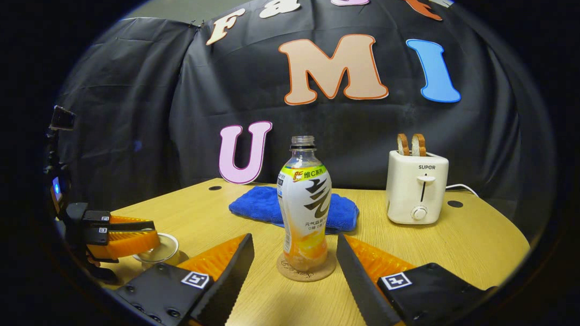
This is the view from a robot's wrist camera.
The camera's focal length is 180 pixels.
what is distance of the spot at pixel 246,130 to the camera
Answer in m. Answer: 0.723 m
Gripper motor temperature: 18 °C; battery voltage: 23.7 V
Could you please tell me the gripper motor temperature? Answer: The gripper motor temperature is 18 °C.
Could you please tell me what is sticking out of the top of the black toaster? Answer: The toaster is actually white, and two slices of bread are sticking out of its top.
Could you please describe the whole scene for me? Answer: A wide-angle view shows a light wooden table with a bottle, a blue cloth and a toaster on it, in front of a black curtain decorated with colourful letters. Orange and black gripper fingers reach in from the bottom of the picture, and another similar gripper is visible at the left.
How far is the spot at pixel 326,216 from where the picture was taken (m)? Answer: 0.186 m
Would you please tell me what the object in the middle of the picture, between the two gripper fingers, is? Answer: It is a drink bottle with a printed label.
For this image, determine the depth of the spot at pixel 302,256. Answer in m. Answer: 0.188 m
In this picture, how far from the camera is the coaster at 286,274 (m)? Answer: 0.198 m
